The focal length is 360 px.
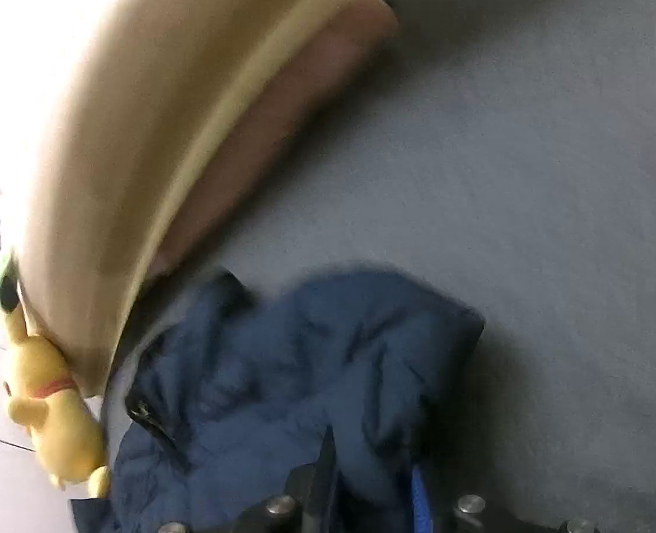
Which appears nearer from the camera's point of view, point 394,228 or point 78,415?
point 394,228

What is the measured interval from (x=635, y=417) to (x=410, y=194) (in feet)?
0.674

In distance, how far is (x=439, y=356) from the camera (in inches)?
5.12

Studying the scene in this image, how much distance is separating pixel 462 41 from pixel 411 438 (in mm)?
395

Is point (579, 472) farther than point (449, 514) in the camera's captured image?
Yes

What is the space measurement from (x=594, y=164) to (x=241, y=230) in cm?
39.1

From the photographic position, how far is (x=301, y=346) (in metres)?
0.205

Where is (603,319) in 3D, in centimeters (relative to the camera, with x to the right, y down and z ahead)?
(11.7, 1.7, 11.9)

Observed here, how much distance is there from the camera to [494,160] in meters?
0.212

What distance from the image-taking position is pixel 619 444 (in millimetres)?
89

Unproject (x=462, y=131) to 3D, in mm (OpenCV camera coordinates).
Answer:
(98, -108, 249)

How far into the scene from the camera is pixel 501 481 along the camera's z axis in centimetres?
11.6

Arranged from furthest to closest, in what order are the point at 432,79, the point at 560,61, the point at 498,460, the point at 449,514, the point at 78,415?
the point at 78,415, the point at 432,79, the point at 560,61, the point at 498,460, the point at 449,514

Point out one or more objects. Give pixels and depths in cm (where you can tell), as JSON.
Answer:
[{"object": "jacket", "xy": [306, 372]}, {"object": "pink pillow", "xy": [294, 119], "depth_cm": 41.1}]

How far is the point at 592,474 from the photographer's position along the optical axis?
9.1cm

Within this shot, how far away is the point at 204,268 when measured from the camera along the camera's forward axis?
486 millimetres

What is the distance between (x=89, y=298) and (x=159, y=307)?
13.0cm

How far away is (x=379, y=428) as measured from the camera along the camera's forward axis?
0.122 meters
